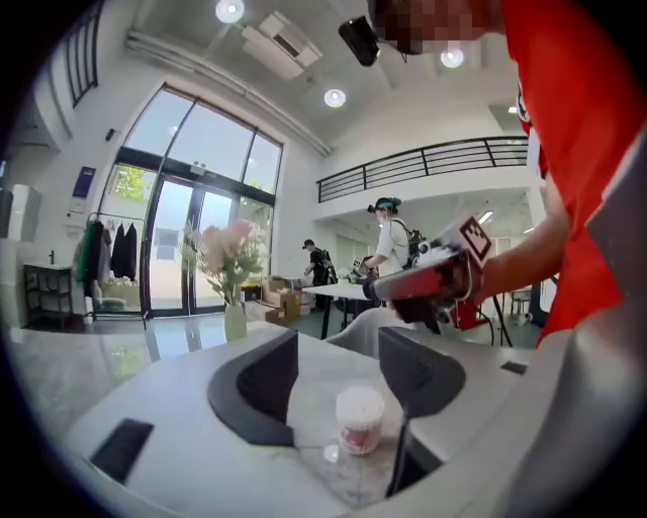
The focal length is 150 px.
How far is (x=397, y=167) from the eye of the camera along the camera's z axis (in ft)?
10.000

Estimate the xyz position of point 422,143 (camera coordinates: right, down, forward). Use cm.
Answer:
(213.8, -260.1, 265.8)

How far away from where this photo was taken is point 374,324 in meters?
0.671

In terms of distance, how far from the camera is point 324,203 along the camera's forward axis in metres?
4.160

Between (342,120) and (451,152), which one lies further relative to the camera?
(342,120)

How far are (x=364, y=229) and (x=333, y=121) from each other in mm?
3926

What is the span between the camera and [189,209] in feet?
7.199

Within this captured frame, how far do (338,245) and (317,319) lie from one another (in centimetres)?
291.8

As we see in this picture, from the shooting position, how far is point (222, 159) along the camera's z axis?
2.542 meters

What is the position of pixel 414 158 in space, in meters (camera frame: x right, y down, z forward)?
(1.919, -2.190, 2.751)

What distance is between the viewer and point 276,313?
2.540m

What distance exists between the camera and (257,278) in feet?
10.456

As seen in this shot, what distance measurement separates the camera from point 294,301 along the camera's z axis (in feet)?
9.713

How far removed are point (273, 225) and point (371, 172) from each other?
274.5cm

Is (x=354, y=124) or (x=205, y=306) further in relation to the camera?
(x=354, y=124)

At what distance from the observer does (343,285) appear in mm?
1691

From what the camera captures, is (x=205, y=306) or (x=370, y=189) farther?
(x=370, y=189)

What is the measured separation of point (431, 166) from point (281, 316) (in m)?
4.270

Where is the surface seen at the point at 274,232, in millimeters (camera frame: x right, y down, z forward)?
(-1266, -606, 3498)

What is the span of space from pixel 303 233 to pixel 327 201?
1.096 meters

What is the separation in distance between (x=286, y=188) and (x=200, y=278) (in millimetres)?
2776

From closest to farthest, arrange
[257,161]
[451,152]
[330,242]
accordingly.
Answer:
[451,152] < [257,161] < [330,242]

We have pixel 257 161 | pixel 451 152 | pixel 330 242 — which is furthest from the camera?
pixel 330 242
